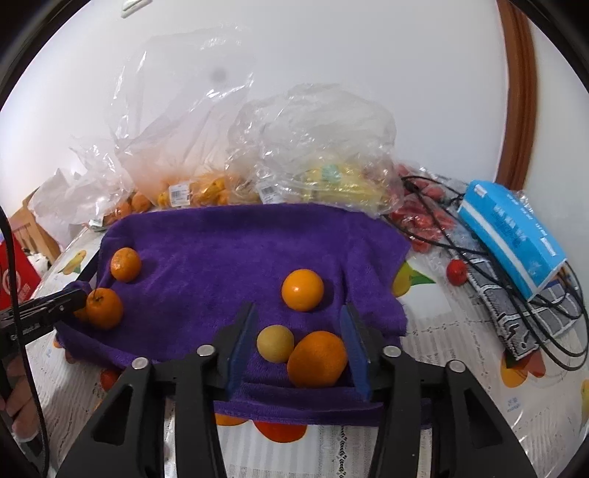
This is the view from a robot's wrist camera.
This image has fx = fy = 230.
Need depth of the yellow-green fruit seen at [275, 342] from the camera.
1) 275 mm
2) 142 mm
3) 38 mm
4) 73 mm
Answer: 2
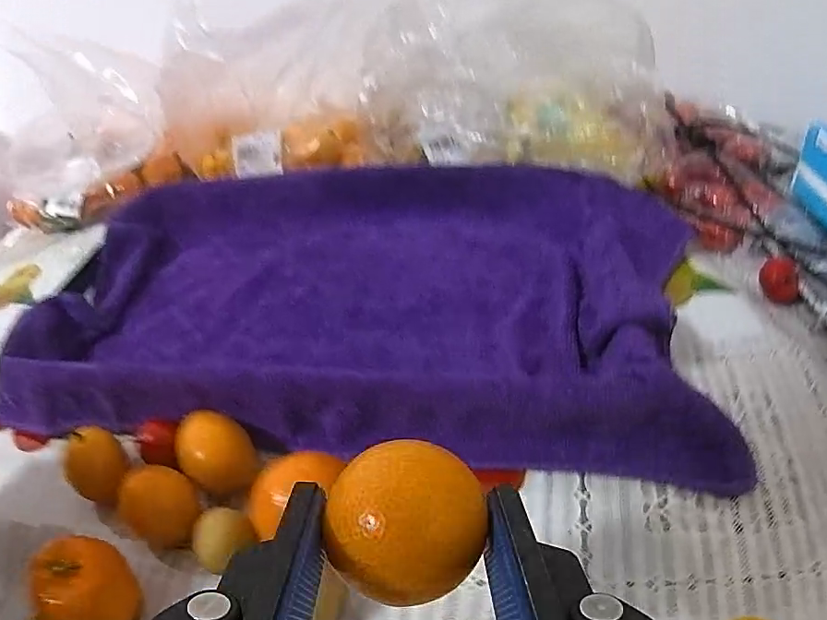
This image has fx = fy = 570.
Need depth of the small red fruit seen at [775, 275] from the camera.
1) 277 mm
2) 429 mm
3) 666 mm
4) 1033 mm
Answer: 1
